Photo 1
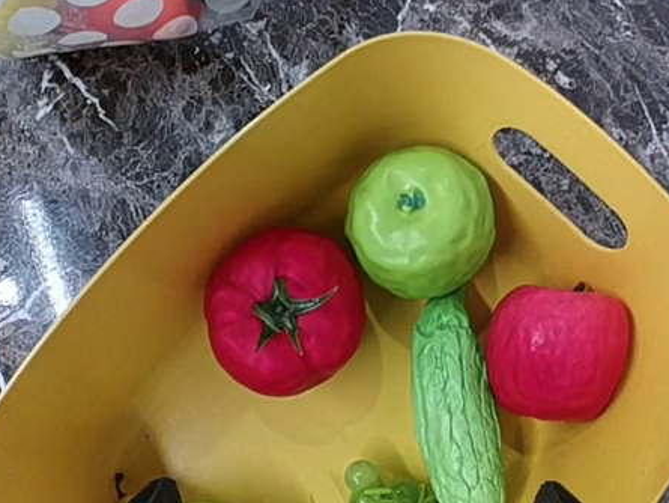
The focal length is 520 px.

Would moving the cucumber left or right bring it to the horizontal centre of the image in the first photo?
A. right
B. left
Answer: B. left
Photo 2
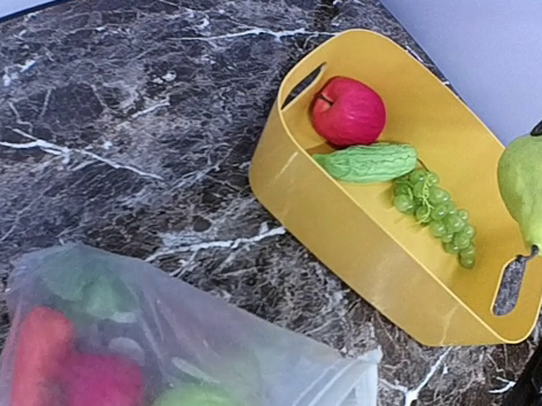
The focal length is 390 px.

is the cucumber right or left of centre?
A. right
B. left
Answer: A. right
